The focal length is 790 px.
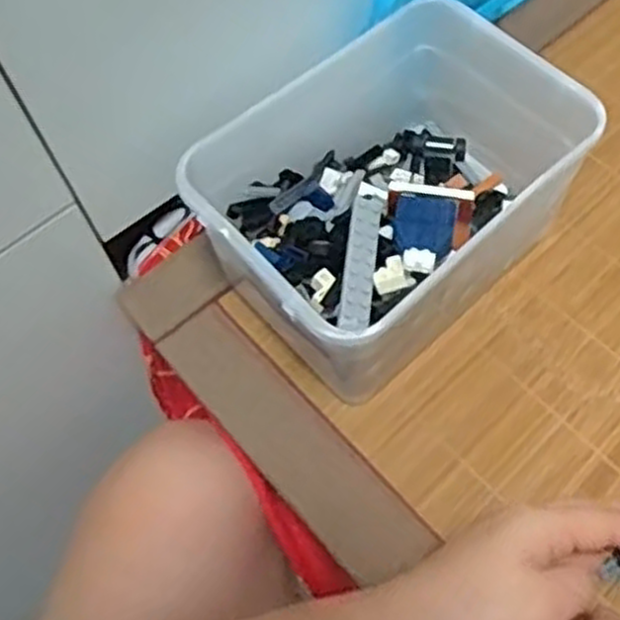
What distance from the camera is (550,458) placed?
461 millimetres

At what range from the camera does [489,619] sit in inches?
13.81

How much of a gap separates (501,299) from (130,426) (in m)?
0.28

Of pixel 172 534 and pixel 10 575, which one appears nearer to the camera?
pixel 172 534

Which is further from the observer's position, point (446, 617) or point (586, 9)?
point (586, 9)

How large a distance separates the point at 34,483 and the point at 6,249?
0.19 metres

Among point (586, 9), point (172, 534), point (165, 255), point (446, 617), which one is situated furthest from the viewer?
point (586, 9)

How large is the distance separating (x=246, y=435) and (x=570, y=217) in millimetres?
263

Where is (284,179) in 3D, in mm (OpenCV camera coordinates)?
(-16, -85, 505)

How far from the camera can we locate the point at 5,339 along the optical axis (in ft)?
1.64

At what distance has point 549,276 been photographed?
1.693 ft

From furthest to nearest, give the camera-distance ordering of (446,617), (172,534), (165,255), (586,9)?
(586,9)
(165,255)
(172,534)
(446,617)

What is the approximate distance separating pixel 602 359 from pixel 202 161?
0.891 feet

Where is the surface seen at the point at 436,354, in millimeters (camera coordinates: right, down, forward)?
(81, 26, 499)

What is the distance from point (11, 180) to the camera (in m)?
0.44

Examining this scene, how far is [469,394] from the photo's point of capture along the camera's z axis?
19.15 inches

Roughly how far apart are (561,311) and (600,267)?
0.05 metres

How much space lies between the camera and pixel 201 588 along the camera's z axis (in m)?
0.50

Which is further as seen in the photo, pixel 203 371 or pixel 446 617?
pixel 203 371

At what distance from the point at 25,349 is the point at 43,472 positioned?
0.10 meters

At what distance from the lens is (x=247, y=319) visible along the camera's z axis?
1.738ft

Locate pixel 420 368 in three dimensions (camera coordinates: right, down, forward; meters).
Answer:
(0.070, 0.034, 0.497)

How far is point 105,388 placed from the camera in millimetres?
568
